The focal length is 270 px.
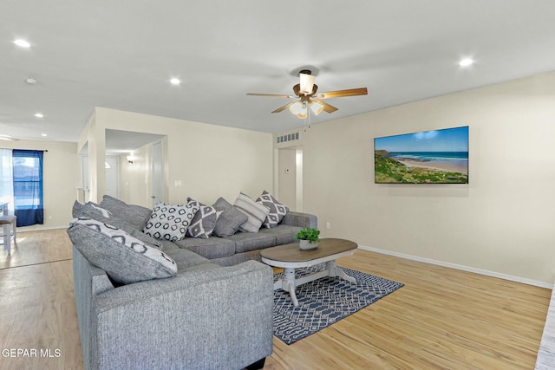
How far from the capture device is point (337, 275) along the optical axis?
3.19 m

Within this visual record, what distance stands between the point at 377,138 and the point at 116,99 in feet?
13.1

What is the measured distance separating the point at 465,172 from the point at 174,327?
12.4ft

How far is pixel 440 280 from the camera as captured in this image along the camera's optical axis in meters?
3.26

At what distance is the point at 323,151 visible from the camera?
5.40m

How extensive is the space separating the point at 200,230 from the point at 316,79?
233cm

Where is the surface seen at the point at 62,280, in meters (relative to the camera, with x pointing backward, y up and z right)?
(-3.35, -1.18, -2.65)

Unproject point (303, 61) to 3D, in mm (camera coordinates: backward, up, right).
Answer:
(-2711, 1238, 264)

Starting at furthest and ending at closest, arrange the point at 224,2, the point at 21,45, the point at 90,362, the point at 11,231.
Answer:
the point at 11,231 > the point at 21,45 > the point at 224,2 > the point at 90,362

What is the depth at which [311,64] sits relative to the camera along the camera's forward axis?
9.16 feet

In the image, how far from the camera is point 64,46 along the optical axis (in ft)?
7.91

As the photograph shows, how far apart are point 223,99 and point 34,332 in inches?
126

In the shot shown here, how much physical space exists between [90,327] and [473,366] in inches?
87.5

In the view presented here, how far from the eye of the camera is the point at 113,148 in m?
7.43

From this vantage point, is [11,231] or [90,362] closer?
[90,362]

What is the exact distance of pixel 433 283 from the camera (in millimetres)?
3145

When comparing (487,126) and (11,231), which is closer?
(487,126)

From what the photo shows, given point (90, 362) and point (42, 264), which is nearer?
point (90, 362)

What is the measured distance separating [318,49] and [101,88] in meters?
2.78

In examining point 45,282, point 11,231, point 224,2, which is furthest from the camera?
point 11,231

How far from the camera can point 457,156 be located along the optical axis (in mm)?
3607

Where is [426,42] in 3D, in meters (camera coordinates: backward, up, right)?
(-2.39, 1.25, 1.31)

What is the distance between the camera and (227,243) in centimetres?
329
